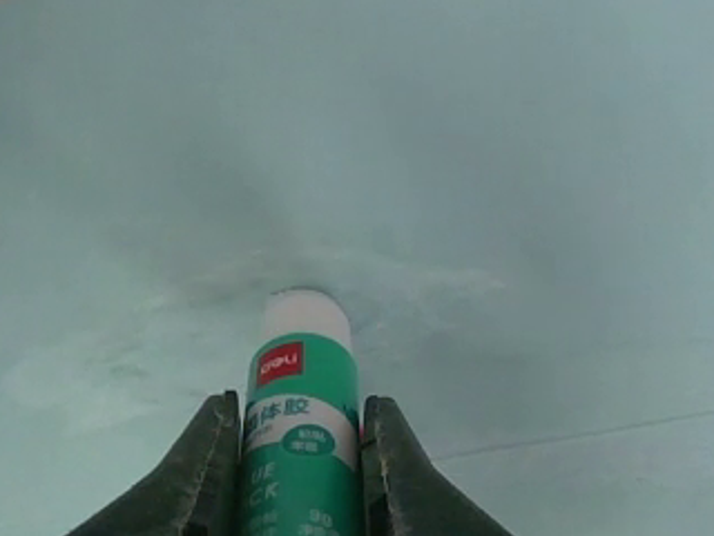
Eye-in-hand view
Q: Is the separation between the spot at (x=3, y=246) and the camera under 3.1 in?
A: No.
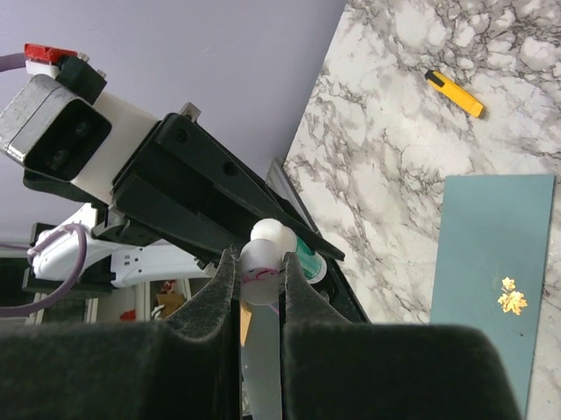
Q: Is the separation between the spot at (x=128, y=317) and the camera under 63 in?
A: No.
